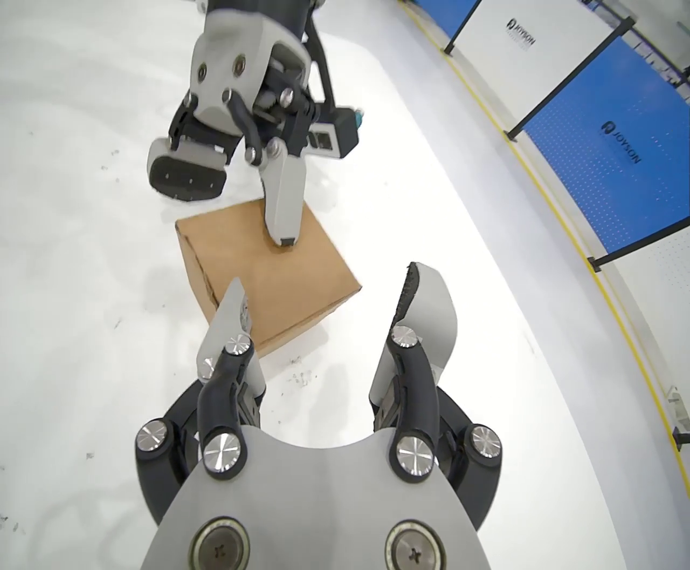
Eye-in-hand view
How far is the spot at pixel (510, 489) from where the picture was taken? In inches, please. 8.9 in
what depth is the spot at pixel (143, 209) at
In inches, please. 8.6 in
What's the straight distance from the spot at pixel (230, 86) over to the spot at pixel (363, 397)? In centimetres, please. 23.3 cm
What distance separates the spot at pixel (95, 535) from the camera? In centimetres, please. 13.1 cm
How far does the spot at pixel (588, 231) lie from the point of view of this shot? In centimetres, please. 187.9 cm
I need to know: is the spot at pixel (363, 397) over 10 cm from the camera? yep
